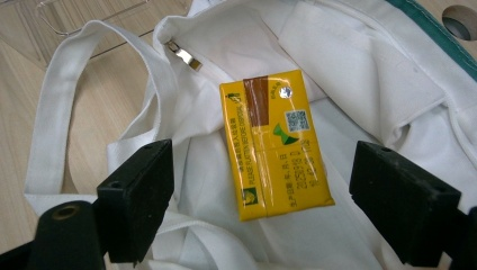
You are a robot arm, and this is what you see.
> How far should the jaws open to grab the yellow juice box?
~0.038 m.
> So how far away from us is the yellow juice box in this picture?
~0.107 m.
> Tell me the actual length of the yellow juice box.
~0.061 m.
